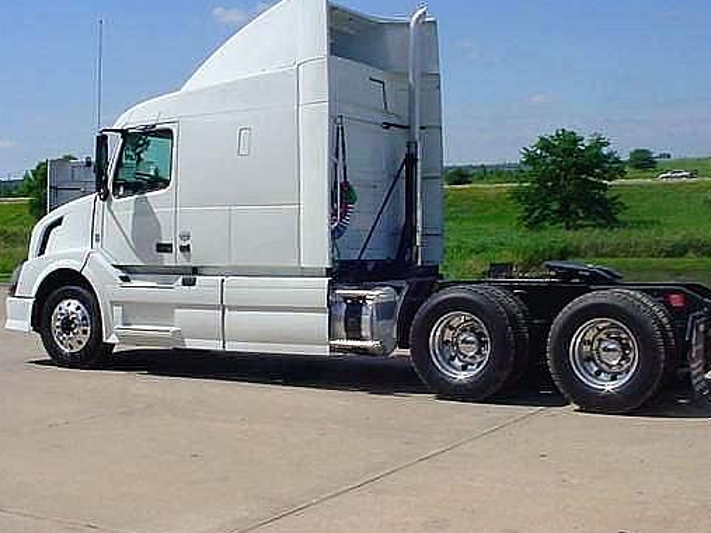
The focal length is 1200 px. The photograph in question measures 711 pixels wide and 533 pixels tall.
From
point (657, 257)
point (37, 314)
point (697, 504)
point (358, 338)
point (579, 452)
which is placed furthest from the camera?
point (657, 257)

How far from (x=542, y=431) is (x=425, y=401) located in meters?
1.82

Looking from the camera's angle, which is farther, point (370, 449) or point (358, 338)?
point (358, 338)

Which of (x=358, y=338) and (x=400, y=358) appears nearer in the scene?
(x=358, y=338)

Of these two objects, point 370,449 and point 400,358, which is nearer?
point 370,449

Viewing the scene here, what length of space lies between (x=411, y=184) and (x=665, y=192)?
61545 millimetres

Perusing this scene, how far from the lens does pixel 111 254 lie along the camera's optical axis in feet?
43.8

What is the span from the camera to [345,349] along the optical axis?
1154 centimetres

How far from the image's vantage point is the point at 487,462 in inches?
331

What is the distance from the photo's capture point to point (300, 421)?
400 inches

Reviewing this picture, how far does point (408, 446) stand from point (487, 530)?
2.46 metres

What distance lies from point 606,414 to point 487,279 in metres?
2.08

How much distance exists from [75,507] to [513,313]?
4.83 m

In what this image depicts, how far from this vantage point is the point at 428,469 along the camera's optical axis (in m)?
8.19

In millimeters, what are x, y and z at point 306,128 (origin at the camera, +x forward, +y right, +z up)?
(11760, -482, 1358)

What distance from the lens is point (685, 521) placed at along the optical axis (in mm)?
6716

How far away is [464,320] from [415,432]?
5.60ft

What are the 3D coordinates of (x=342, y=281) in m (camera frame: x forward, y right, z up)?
(12.06, -0.13, -0.15)

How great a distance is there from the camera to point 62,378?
12895 mm

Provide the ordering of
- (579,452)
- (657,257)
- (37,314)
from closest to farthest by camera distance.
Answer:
1. (579,452)
2. (37,314)
3. (657,257)

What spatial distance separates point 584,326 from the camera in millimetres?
10362

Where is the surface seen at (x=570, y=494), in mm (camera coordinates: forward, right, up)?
(7386, 1324, -1406)

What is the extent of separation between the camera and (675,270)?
112 feet
